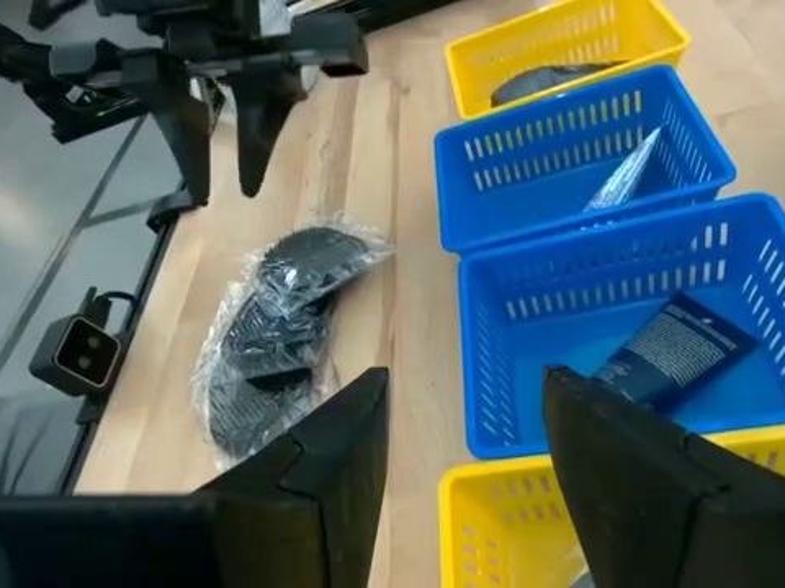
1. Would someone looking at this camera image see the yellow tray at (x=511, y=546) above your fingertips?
no
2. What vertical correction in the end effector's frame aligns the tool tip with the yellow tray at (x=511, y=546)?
132 mm down
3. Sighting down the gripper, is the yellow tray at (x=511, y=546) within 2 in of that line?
no
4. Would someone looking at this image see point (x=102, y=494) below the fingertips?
yes
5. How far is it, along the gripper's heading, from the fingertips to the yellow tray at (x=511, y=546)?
85 mm
